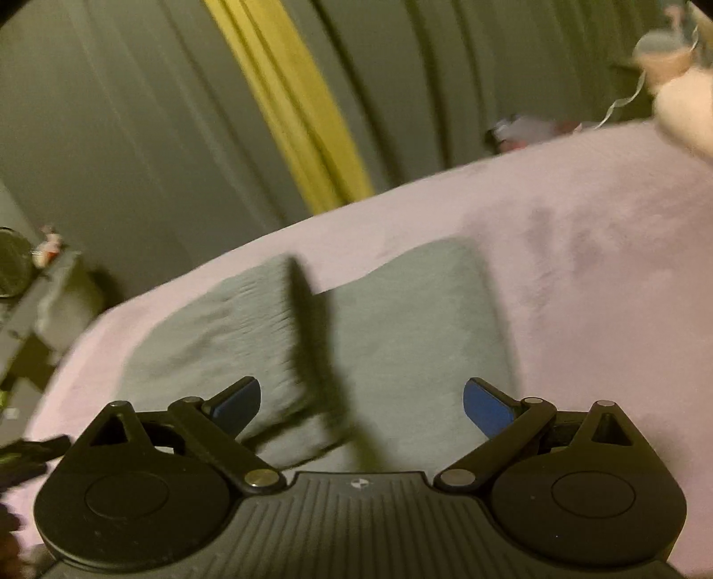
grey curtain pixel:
(133,133)
